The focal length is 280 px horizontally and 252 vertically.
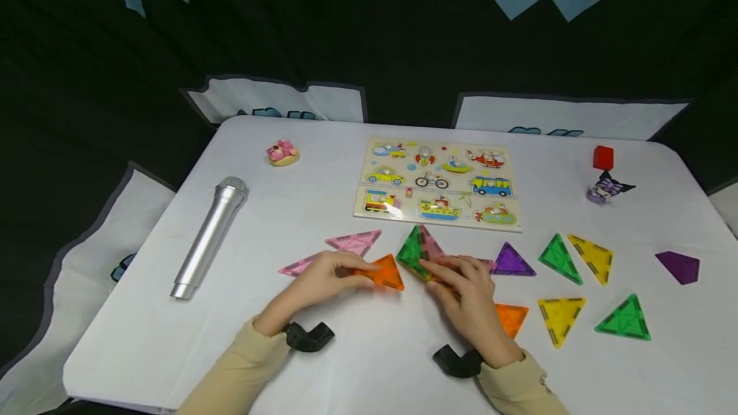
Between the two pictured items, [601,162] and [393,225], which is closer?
[393,225]

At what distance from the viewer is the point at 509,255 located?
45.7 cm

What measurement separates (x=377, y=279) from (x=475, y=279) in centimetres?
13.1

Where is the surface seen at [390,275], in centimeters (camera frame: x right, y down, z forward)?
(1.9, 10.7, 39.3)

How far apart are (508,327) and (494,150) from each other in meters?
0.385

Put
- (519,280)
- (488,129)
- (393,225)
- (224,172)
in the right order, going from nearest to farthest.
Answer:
(519,280) < (393,225) < (224,172) < (488,129)

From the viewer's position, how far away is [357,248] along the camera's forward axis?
461 millimetres

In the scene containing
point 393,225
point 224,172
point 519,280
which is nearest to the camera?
point 519,280

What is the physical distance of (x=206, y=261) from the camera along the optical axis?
0.439 m

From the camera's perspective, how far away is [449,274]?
368mm

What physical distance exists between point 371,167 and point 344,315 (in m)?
0.307

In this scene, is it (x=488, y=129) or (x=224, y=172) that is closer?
(x=224, y=172)

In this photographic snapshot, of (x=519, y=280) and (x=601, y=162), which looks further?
(x=601, y=162)

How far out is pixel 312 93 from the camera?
1.919 feet

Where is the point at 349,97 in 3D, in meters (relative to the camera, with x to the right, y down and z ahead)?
(-0.058, -0.255, 0.589)

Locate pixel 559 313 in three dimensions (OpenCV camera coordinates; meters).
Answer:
(0.262, 0.171, 0.404)

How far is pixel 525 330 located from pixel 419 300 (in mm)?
151

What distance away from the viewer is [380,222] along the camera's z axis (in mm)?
509

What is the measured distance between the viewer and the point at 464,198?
20.40 inches

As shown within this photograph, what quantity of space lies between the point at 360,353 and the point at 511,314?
22.1cm

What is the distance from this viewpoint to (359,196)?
0.518 m

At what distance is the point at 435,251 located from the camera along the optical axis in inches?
17.29

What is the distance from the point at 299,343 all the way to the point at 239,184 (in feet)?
1.044
